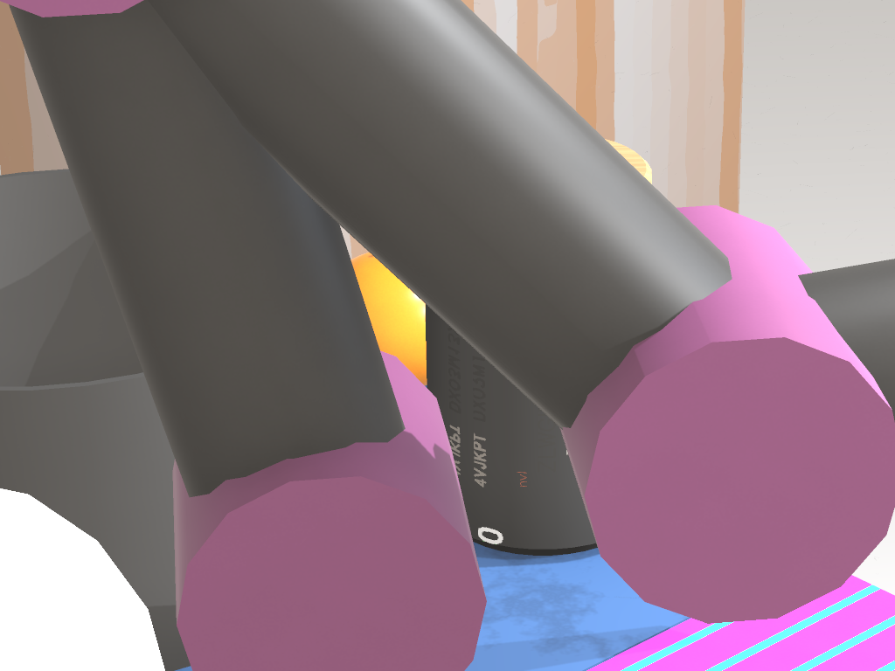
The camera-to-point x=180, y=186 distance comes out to 27.4 inches.
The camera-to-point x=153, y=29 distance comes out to 26.7 inches.
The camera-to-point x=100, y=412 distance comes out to 35.0 inches.
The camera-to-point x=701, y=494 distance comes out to 27.7 inches.
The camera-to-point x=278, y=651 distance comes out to 29.1 inches.
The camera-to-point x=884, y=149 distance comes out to 123.6 inches.
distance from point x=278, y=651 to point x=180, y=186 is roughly 5.2 inches
